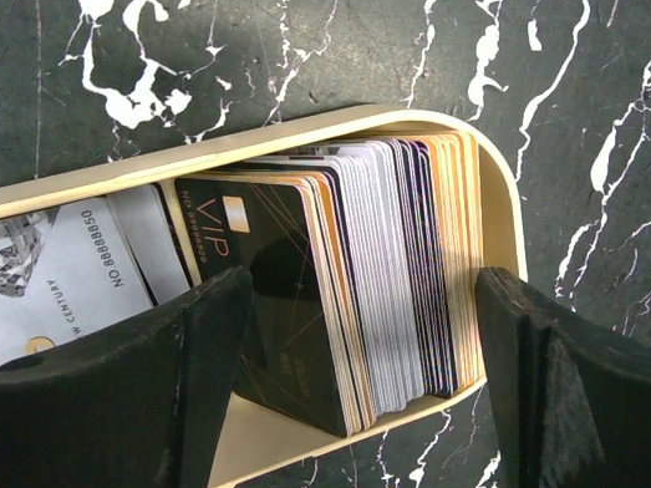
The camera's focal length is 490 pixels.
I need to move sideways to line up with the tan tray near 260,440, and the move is 1.4 in left.
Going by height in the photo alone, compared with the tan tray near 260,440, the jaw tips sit higher.
